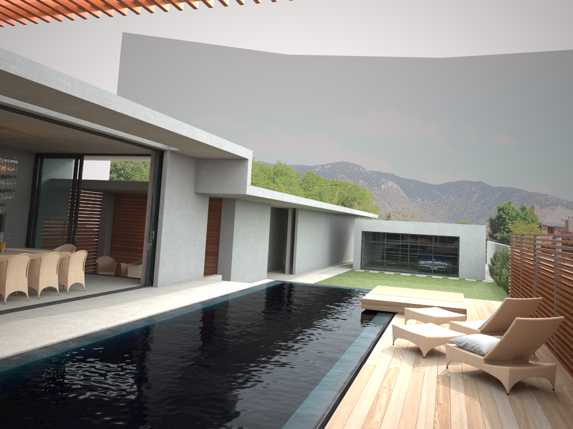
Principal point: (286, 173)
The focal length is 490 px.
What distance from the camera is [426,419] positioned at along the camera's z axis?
175 inches

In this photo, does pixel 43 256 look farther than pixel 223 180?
No

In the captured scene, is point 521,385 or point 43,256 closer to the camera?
point 521,385

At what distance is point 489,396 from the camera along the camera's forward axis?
204 inches

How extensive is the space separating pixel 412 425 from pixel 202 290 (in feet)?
26.0

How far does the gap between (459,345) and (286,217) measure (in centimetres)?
1965

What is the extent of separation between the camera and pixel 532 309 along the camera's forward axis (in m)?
7.11

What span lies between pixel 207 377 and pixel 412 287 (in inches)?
622

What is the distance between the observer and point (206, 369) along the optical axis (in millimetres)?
5563

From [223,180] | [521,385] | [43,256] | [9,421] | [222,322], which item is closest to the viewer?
[9,421]

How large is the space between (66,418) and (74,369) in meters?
1.34

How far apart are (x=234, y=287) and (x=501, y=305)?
696 cm

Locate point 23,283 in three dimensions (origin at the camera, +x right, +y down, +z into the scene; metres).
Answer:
(-4.71, 1.98, 8.87)

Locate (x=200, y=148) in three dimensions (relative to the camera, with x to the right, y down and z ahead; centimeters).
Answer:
(-198, -57, 1134)

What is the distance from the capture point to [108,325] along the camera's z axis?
7449 millimetres

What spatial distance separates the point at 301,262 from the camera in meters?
23.0

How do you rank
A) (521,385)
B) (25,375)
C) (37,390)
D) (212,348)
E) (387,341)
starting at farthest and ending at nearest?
(387,341), (212,348), (521,385), (25,375), (37,390)

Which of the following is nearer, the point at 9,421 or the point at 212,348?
the point at 9,421

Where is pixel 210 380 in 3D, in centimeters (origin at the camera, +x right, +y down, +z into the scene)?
(-80, 218, 519)

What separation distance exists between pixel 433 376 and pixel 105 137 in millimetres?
7671

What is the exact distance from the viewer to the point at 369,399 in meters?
4.89

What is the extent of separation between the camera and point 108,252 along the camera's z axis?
1729 centimetres

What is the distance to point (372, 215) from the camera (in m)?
34.2
